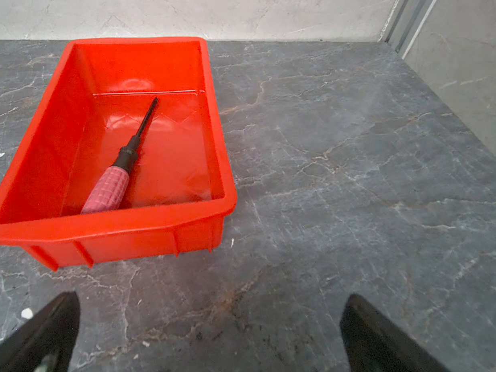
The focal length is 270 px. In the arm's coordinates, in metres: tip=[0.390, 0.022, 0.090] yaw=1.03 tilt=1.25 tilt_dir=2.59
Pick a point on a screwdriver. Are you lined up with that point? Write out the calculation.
Screwdriver: pixel (105, 198)
Spot straight below the gripper: (208, 354)
Offset right in the image ~ -0.073 m
Offset up in the image ~ 0.081 m
Image right, in the arm's axes = (cos(yaw), sin(yaw)) = (cos(1.03), sin(1.03)) = (0.515, 0.857)
Image up, in the arm's axes = (-sin(yaw), cos(yaw)) = (-0.857, 0.515)
Move = offset right * image right + offset up * image up = -0.073 * (0.515, 0.857) + 0.081 * (-0.857, 0.515) = (-0.107, -0.021) m
Goal = tip + move = (0.390, 0.022) + (-0.107, -0.021) = (0.283, 0.001) m
Distance to move = sqrt((-0.107)**2 + (-0.021)**2) = 0.109 m
Lined up (within 0.02 m)? 0.109 >= 0.02, so no
